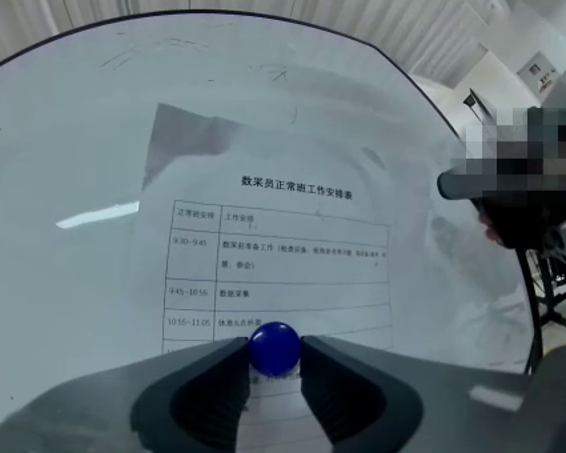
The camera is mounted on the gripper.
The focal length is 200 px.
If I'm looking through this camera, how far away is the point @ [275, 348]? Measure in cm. 10.6
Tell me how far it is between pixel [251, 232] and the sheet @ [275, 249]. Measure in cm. 1.7
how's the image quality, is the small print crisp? A bit soft, smallest text is blurry
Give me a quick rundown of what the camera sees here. A printed page with Chinese text and a table lies on a pale, smooth surface with a dark edge. Two dark gripper fingers at the bottom have a round blue object between their tips. On the right there's another dark device, partly pixelated, with part of a room behind it.
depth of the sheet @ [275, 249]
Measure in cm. 11.7
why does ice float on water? Ice is less dense than liquid water because water expands as it freezes.
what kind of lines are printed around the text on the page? Thin table grid lines
